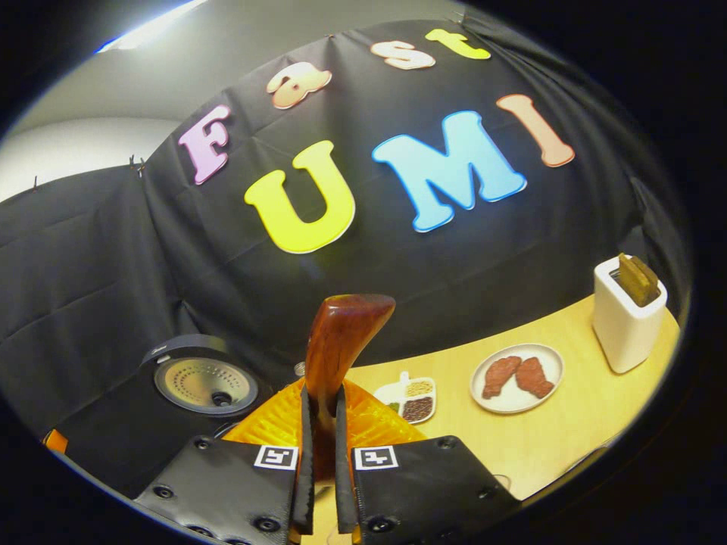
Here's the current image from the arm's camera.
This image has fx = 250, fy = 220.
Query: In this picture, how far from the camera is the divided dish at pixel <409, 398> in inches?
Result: 19.5
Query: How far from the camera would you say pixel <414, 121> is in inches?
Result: 22.5
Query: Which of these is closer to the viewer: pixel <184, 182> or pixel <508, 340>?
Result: pixel <508, 340>
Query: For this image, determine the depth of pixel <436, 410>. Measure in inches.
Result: 16.9
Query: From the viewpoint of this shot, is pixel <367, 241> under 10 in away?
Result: No
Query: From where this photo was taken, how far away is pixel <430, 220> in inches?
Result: 25.2
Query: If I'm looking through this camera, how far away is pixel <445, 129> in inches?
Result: 21.9
